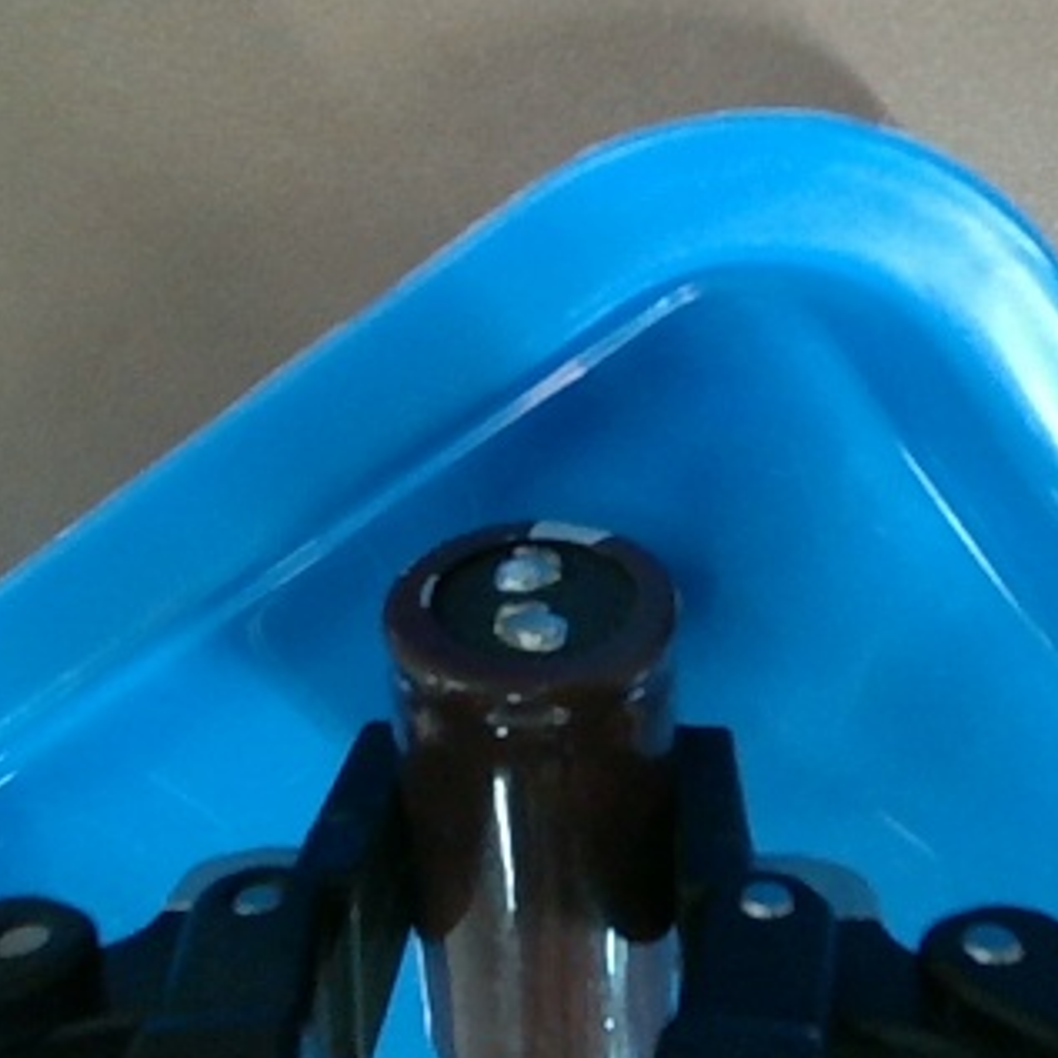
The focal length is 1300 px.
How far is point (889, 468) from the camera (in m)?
0.161
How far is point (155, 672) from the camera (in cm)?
17.0
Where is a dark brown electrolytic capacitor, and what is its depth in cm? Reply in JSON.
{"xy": [529, 632], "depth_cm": 12.7}
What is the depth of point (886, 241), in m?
0.120
